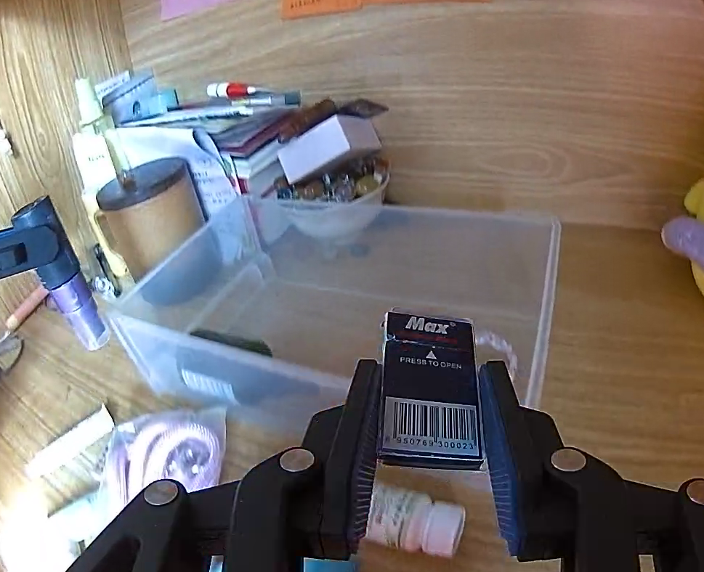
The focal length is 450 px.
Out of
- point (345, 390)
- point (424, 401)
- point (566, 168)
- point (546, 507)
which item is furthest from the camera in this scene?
point (566, 168)

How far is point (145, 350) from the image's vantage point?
27.0 centimetres

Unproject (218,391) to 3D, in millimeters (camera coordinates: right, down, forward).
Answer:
(-82, 63, 259)

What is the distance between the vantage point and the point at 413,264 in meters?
0.34

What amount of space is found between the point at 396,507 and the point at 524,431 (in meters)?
0.13

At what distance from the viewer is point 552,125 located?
1.139 feet

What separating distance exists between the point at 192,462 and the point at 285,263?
220 millimetres

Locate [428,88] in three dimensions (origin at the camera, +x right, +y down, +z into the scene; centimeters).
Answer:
(6.5, -18.1, 37.8)

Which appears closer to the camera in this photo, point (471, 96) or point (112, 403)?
point (112, 403)

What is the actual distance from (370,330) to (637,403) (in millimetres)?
189

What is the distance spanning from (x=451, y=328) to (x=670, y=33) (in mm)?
330

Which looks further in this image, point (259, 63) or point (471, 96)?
point (259, 63)

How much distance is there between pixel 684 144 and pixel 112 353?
53.4cm

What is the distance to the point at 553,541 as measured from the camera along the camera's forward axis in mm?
58

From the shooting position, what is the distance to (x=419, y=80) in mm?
378

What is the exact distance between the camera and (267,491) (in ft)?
0.22

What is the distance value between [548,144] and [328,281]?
22.9 centimetres

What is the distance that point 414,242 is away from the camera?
0.33 m

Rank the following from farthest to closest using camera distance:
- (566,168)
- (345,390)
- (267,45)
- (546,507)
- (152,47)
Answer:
1. (152,47)
2. (267,45)
3. (566,168)
4. (345,390)
5. (546,507)

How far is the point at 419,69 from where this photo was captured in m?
0.37

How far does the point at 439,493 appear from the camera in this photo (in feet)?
0.70

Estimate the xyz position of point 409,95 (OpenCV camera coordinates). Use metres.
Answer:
(0.049, -0.178, 0.391)
